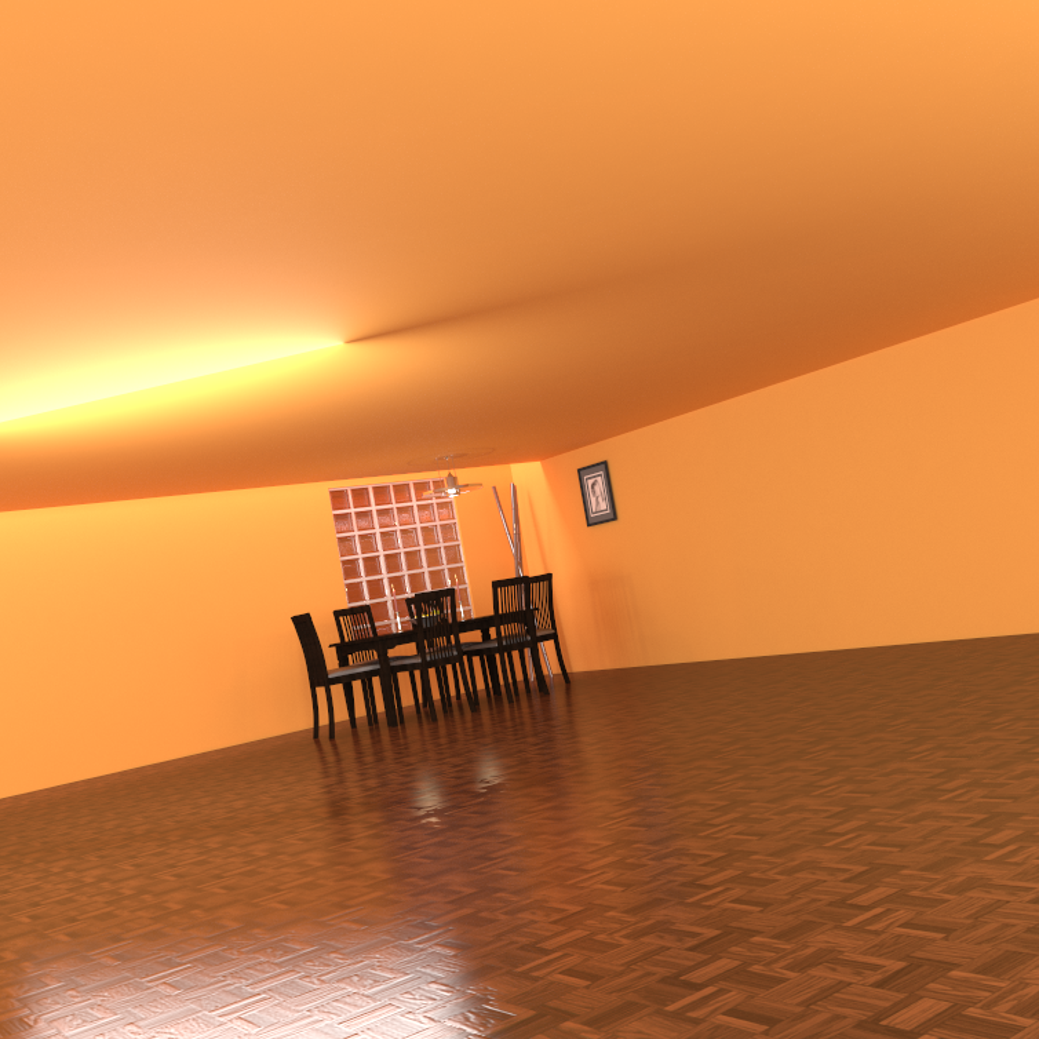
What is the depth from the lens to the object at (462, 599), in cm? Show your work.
Edges: (458, 570), (467, 619)
True size parallel to the image plane: about 34.0 cm
Size in the image = sqrt((467 - 458)^2 + (619 - 570)^2) = 50 px
Focal length: about 1220 px
Distance from the camera = focal length * true size / size in the image = 1220 * 34.0 / 50 = 829.6 cm
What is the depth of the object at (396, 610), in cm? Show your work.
Edges: (395, 585), (401, 631)
True size parallel to the image plane: about 30.2 cm
Size in the image = sqrt((401 - 395)^2 + (631 - 585)^2) = 46 px
Distance from the camera = focal length * true size / size in the image = 1220 * 30.2 / 46 = 801.0 cm
